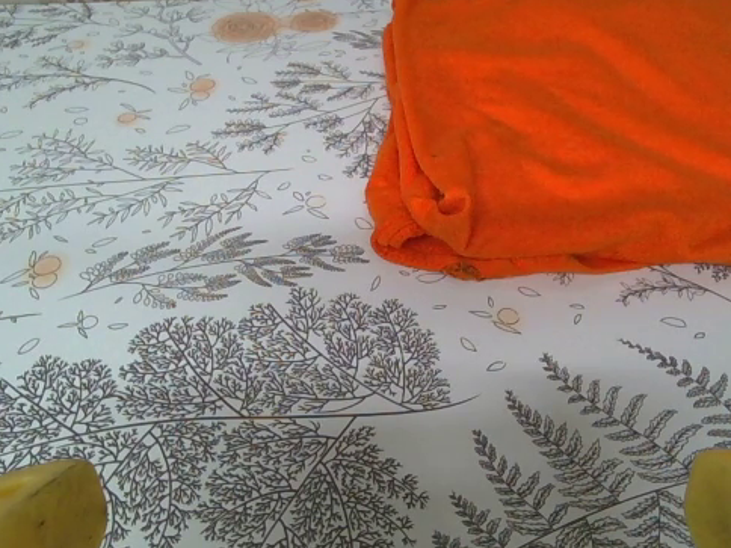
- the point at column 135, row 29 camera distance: 35.3 cm
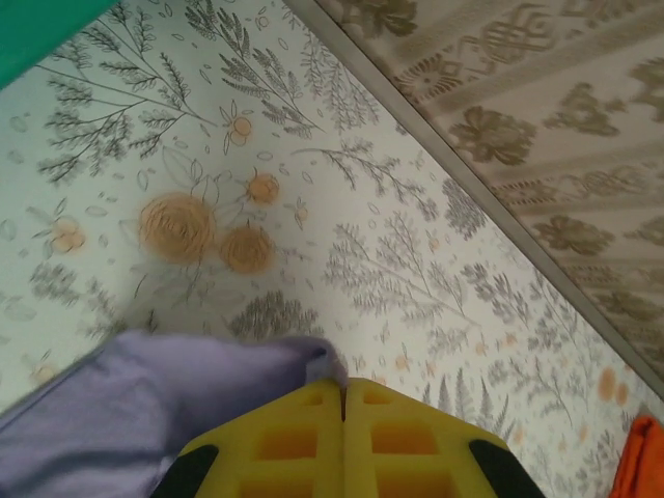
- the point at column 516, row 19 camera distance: 23.0 cm
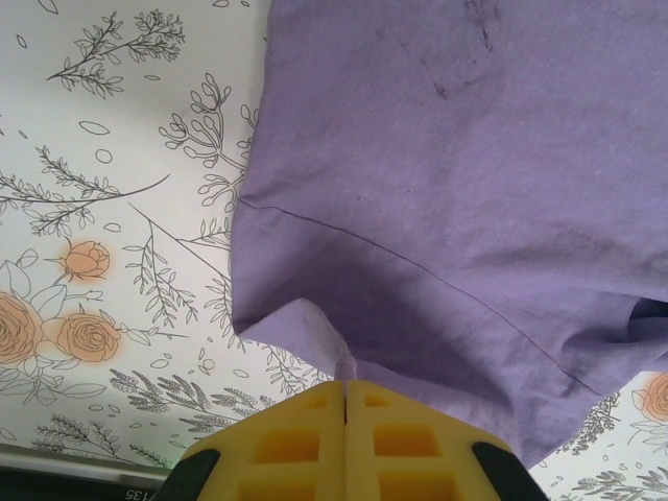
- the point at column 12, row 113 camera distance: 15.9 cm
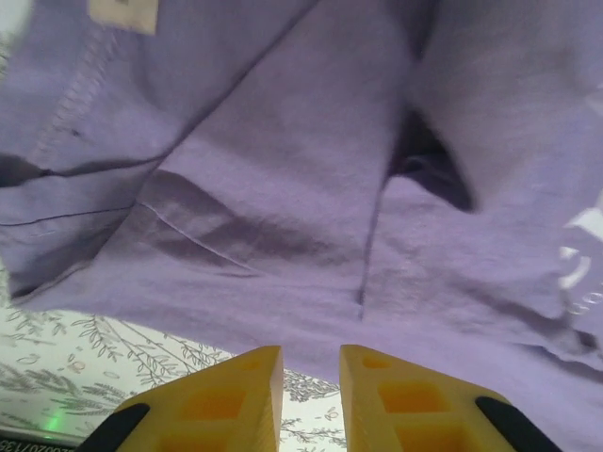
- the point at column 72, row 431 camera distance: 22.0 cm
